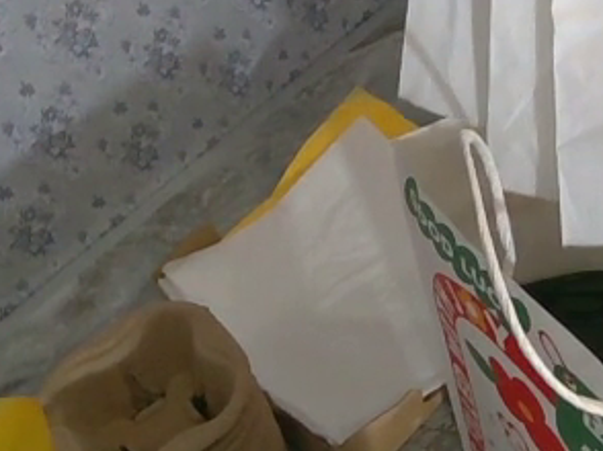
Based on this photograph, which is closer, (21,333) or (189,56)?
(21,333)

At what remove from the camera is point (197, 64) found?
74.1 centimetres

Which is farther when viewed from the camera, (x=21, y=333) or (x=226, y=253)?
(x=21, y=333)

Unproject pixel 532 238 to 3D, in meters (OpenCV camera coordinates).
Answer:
(0.114, 0.007, 0.392)

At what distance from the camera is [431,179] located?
30.1cm

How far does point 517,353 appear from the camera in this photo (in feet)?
0.926

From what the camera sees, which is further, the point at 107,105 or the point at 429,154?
the point at 107,105

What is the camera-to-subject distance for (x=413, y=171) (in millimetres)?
306

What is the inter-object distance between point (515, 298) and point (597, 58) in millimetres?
90

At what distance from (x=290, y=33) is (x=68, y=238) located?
0.949 feet

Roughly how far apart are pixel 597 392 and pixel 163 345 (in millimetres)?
289

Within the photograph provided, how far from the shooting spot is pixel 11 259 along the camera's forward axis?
0.696m

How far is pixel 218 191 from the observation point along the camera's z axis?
72.4 centimetres

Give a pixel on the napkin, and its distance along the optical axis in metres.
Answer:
[316, 283], 0.566 metres

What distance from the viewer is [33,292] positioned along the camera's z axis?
0.714 m

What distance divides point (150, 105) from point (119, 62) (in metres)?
0.054

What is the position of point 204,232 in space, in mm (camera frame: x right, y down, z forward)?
(-73, 4, 628)

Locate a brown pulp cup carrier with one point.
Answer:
[156, 433]

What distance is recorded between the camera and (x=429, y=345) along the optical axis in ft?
1.637
